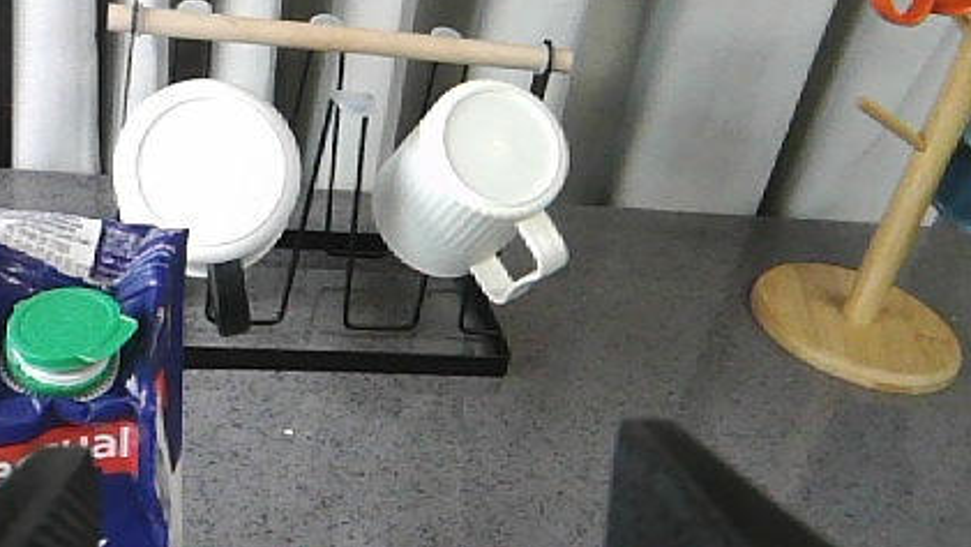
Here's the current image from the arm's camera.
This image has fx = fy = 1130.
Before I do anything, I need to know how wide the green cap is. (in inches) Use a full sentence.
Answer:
The width across the green cap works out to 1.3 inches.
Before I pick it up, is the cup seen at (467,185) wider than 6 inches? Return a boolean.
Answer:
False
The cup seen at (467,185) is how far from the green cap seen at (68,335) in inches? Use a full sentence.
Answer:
The 3D distance between the green cap seen at (68,335) and the cup seen at (467,185) comes to 11.0 inches.
